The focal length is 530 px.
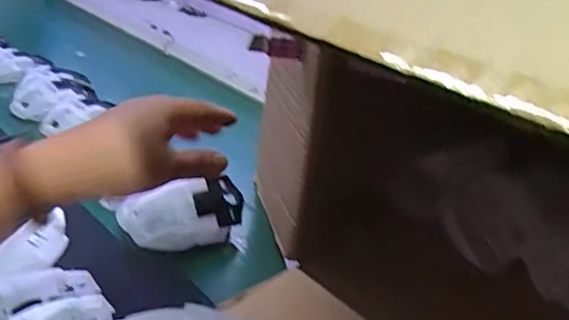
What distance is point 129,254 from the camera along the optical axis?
18.85 inches

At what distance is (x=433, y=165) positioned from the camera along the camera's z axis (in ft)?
1.795

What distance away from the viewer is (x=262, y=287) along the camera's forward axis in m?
0.478

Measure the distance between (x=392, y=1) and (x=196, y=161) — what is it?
0.259 metres

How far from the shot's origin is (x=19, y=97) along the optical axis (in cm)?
73.7

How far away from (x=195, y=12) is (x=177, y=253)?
1047 mm

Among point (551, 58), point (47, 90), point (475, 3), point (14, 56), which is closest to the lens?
point (475, 3)

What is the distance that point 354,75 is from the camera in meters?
0.445

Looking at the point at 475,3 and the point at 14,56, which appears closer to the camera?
the point at 475,3

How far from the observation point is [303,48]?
17.18 inches

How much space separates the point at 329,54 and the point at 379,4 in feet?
0.323

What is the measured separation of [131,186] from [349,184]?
233mm

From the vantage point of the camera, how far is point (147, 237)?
0.502 meters

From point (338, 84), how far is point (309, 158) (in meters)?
0.073

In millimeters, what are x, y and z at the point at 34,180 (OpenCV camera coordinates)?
(-137, 11, 289)

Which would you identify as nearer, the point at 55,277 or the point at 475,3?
the point at 55,277

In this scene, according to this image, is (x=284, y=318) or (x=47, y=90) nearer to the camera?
(x=284, y=318)

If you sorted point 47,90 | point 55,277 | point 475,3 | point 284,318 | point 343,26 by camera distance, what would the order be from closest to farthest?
point 343,26, point 55,277, point 284,318, point 475,3, point 47,90

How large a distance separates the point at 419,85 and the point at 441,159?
0.116 m

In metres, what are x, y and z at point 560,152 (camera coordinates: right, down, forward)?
(0.337, -0.009, 0.642)

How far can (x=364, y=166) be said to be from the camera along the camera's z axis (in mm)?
501

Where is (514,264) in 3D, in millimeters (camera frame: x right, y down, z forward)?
(220, 100, 503)

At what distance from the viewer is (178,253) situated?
0.512 metres
